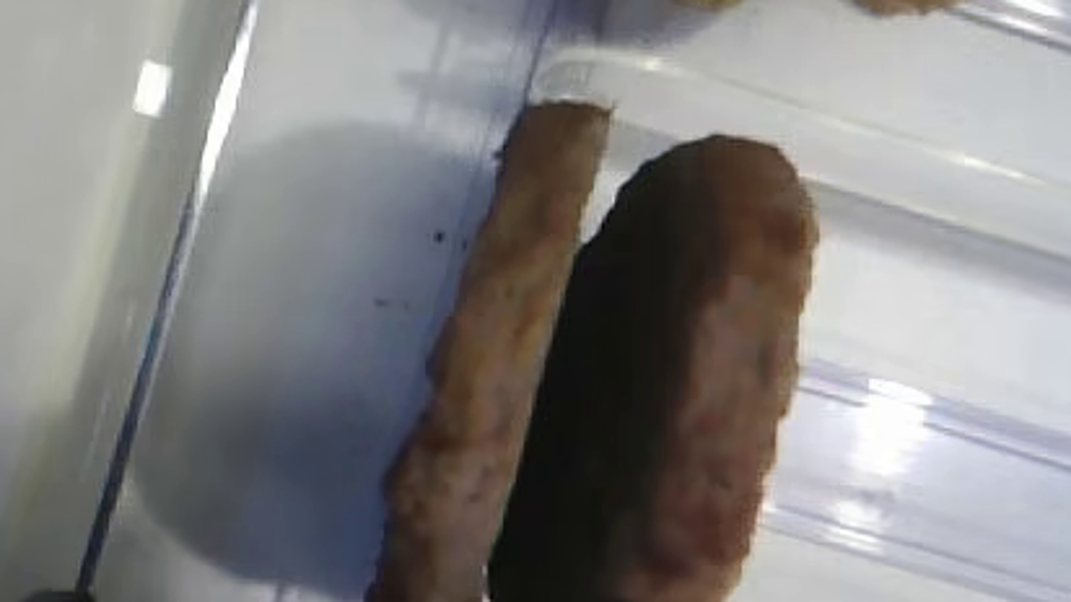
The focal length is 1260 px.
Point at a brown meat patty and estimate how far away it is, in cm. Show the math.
Position in the image: (449, 478)
Endpoints: (428, 368), (533, 397)
Span in pixels = sqrt((533 - 428)**2 + (397 - 368)**2) = 109 px
Actual span ~ 1.4 cm
Distance from the camera = focal length * actual span / span in pixels = 1260 * 1.4 / 109 = 16.2 cm
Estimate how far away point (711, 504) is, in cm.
16.2
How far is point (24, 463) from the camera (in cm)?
25.0
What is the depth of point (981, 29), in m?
0.252
